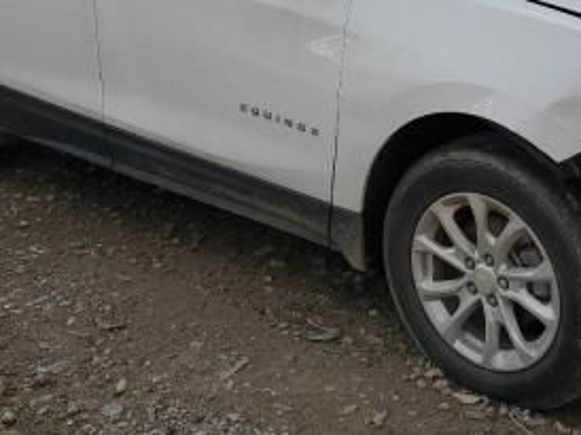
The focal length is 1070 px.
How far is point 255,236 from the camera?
435cm

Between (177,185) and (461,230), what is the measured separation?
1.24 metres

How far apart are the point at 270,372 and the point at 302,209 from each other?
1.73 ft

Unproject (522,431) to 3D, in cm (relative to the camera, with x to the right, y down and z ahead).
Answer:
(67, 61, 310)

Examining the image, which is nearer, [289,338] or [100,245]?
[289,338]

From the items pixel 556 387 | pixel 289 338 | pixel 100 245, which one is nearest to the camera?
pixel 556 387

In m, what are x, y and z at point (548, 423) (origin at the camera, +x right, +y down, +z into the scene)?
(0.75, 0.60, 3.12)

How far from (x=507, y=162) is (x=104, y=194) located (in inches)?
94.4

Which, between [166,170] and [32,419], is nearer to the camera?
[32,419]

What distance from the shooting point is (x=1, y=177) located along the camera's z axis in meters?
5.05

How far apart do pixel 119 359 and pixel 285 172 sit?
799mm

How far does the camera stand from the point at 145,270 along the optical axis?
13.6 ft

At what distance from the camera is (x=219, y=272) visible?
4.10m

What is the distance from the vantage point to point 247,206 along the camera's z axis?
3716 mm

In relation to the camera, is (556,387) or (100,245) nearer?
(556,387)

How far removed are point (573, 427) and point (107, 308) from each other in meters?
1.69

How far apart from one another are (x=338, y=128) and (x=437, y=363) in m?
0.79

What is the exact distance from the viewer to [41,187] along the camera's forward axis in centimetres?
493

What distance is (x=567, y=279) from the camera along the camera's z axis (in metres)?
2.84

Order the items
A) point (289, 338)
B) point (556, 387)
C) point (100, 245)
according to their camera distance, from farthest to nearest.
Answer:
1. point (100, 245)
2. point (289, 338)
3. point (556, 387)

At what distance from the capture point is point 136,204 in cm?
471

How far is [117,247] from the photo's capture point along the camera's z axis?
14.3ft

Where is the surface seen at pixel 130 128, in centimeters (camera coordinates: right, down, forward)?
(-59, -33, 402)
